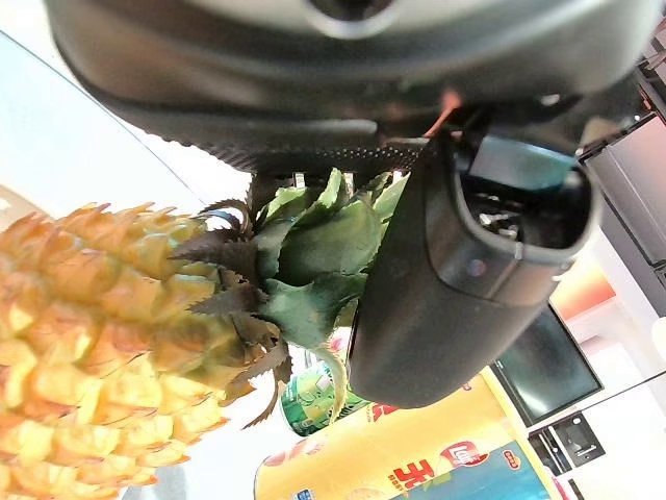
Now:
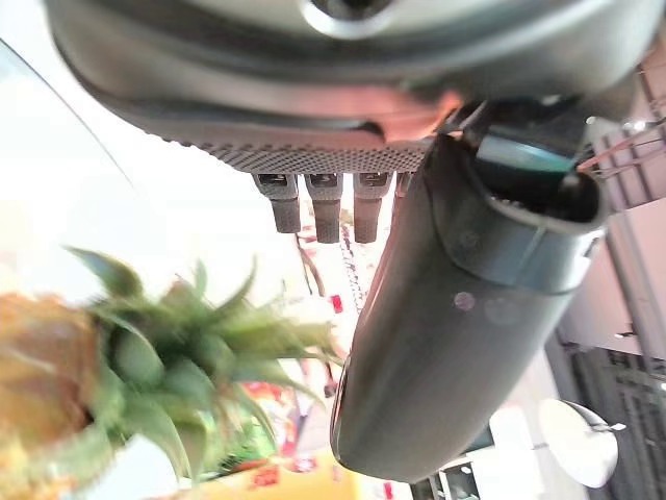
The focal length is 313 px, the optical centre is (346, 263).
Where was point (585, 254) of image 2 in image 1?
on the gripper
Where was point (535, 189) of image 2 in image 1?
on the gripper
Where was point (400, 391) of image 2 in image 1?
on the gripper
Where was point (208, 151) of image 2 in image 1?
on the gripper
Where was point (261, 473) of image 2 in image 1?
[380, 404]
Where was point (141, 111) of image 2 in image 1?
on the gripper
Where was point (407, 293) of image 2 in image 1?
on the gripper
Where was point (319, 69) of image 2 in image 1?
on the gripper
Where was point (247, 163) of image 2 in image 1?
on the gripper
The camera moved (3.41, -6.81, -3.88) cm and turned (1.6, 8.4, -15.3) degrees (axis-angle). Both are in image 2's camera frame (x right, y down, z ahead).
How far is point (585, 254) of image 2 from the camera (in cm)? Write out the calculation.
Match in image 1: it moves with the camera, so can't triangulate
Depth by eye: about 5.0 cm
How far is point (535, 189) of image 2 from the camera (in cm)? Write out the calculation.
Match in image 1: it moves with the camera, so can't triangulate
Depth by eye: about 5.5 cm
